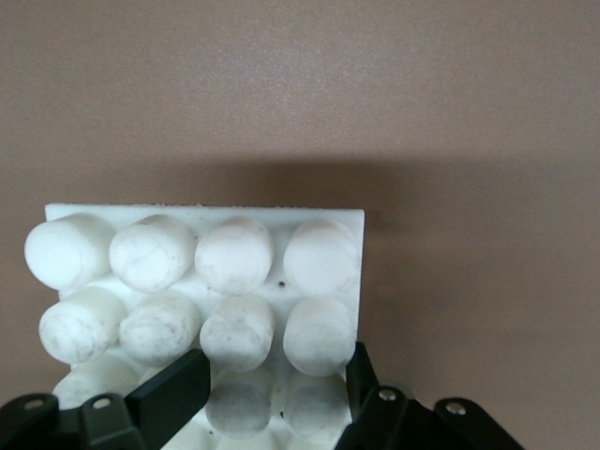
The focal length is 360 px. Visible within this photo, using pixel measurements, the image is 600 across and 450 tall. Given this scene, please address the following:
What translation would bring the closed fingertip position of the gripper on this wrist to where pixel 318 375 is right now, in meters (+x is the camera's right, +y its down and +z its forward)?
(0.017, -0.003, -0.026)

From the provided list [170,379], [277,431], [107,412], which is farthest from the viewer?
[277,431]

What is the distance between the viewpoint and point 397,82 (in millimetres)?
132

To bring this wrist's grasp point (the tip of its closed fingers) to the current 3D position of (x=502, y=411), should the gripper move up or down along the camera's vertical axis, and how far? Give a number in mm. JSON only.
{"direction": "down", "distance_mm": 25}

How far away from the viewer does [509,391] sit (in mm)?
162

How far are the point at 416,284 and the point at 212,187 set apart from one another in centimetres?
9.3

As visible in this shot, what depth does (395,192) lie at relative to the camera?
142 mm

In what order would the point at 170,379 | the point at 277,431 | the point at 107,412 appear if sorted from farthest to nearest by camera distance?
the point at 277,431 → the point at 170,379 → the point at 107,412

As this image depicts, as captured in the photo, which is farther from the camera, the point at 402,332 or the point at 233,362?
the point at 402,332

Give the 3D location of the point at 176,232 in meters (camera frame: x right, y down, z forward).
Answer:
(-0.046, 0.002, 0.132)

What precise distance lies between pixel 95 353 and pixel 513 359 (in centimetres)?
17.4

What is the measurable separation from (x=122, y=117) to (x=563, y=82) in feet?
0.540

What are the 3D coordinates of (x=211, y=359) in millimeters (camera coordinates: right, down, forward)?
(-35, 51, 138)

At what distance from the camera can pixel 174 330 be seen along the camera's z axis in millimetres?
138

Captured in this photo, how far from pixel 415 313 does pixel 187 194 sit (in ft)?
0.351

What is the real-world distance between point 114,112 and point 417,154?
0.385ft

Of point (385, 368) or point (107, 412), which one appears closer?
point (107, 412)

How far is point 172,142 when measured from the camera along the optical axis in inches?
5.55

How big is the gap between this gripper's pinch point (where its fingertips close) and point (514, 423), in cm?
11.3

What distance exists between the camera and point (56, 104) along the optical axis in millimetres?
139

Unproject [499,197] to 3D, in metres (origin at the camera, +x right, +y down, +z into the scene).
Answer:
(0.077, -0.011, 0.141)

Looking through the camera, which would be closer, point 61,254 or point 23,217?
point 61,254

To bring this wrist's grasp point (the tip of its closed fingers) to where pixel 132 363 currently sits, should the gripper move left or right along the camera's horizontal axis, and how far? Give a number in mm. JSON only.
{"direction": "left", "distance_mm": 59}

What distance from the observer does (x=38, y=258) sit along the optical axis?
12.8 centimetres

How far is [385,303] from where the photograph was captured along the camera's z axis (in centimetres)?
15.4

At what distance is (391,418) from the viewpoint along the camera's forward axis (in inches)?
3.92
